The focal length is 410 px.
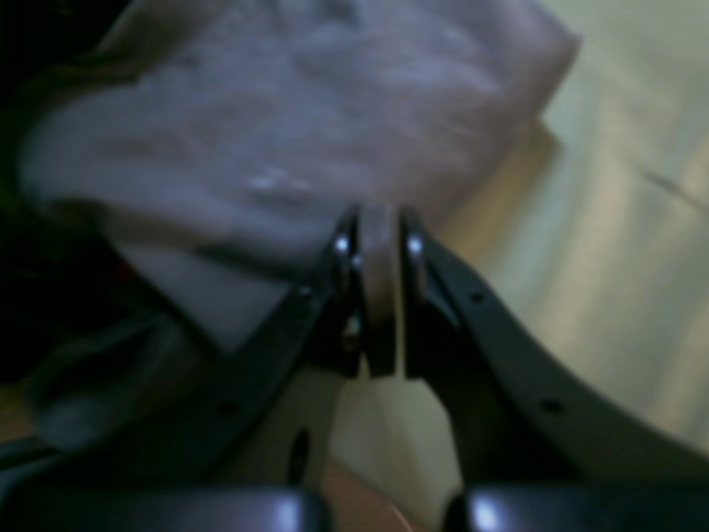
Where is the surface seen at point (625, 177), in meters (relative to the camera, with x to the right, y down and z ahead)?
(0.123, -0.040, 0.172)

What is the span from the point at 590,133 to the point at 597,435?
0.172 metres

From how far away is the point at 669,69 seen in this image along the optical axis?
176 mm

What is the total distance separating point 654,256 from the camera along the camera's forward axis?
16.3 centimetres

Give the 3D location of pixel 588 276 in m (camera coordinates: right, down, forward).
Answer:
(0.100, 0.005, 0.164)

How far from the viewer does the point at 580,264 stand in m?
0.165

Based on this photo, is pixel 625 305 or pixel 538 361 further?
pixel 625 305

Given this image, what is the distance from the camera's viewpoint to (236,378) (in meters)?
0.066

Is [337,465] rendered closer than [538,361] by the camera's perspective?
No

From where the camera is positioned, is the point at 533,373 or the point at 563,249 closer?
the point at 533,373

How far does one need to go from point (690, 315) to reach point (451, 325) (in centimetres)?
14.3

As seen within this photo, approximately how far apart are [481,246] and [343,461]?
10.5 cm

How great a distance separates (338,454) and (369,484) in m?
0.017

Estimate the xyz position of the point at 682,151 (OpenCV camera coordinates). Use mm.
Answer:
(151, -53, 172)

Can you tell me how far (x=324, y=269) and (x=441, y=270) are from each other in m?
0.027

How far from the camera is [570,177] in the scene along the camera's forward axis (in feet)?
0.569

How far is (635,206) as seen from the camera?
0.169 m

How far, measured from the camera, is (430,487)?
156 millimetres

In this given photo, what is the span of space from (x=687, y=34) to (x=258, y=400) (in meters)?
0.245

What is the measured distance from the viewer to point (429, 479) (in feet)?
0.512

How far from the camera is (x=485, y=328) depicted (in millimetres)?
72
